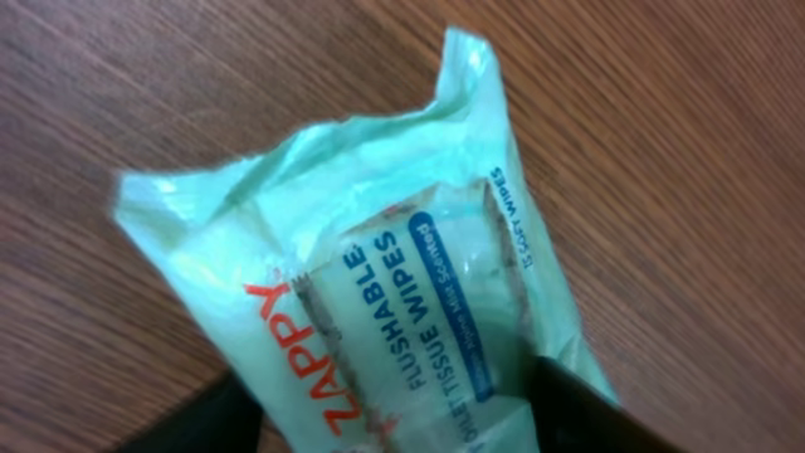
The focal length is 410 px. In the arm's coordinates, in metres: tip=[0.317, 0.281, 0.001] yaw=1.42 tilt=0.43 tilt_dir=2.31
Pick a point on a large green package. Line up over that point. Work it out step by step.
Large green package: at (350, 252)
Where the gripper would land: (397, 375)
Offset right in the image ≈ -0.013 m
Offset up in the image ≈ 0.031 m
Image right, in the arm's axes = (cos(yaw), sin(yaw)) = (cos(1.42), sin(1.42)) = (0.150, 0.989)
Image up, in the arm's axes = (-sin(yaw), cos(yaw)) = (-0.989, 0.150)
Move = offset right × image right + offset up × image up = -0.013 × (0.150, 0.989) + 0.031 × (-0.989, 0.150) = (-0.033, -0.008) m
New position = tip + move = (0.317, 0.281) + (-0.033, -0.008) = (0.284, 0.273) m
Length of the move = √((-0.033)² + (-0.008)²) = 0.034 m
Already lined up (within 0.02 m)? 0.034 ≥ 0.02, so no
